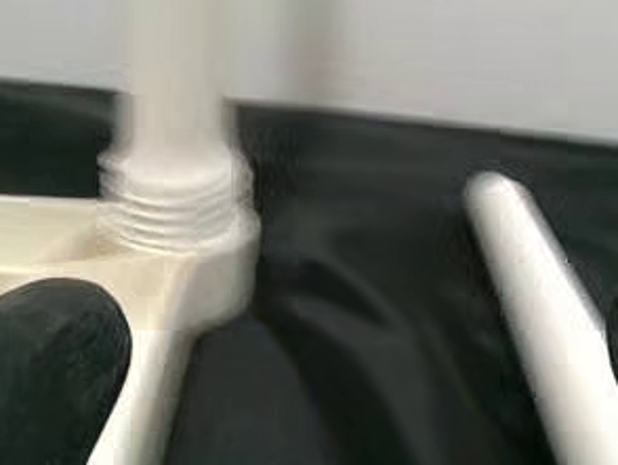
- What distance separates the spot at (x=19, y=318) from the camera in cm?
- 8.1 cm
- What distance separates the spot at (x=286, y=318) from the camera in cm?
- 39.4 cm
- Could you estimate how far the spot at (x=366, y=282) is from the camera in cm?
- 41.9 cm
